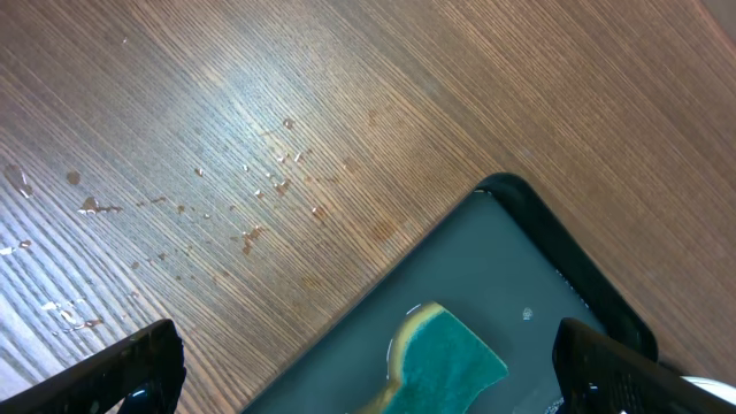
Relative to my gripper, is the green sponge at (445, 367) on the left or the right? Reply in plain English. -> Confirmed: right.
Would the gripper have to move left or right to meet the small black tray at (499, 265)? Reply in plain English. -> I'd say right.
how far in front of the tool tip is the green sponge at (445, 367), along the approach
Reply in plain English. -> Looks like 105 mm.
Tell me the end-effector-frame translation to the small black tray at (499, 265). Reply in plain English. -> You'd move 102 mm to the right, 94 mm down and 169 mm forward.
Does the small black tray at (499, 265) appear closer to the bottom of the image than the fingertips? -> No.
